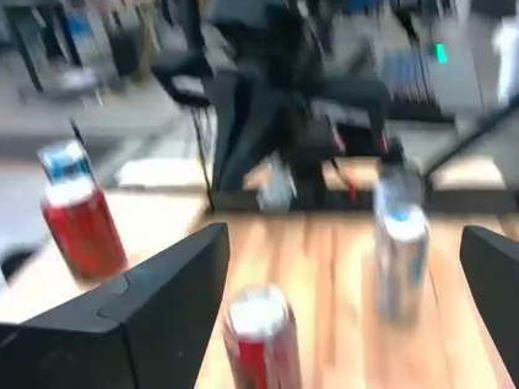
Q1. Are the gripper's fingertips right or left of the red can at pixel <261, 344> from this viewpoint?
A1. right

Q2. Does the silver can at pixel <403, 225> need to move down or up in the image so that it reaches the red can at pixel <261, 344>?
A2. down

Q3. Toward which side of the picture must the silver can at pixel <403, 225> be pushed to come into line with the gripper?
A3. left

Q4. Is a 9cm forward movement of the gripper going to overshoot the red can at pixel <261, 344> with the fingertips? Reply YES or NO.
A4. NO

